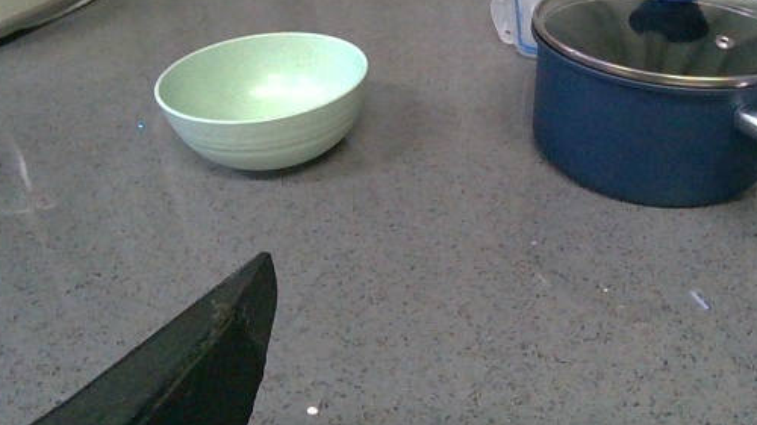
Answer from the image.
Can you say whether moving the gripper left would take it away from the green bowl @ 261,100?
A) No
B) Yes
A) No
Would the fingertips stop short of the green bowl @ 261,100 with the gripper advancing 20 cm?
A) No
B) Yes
B) Yes
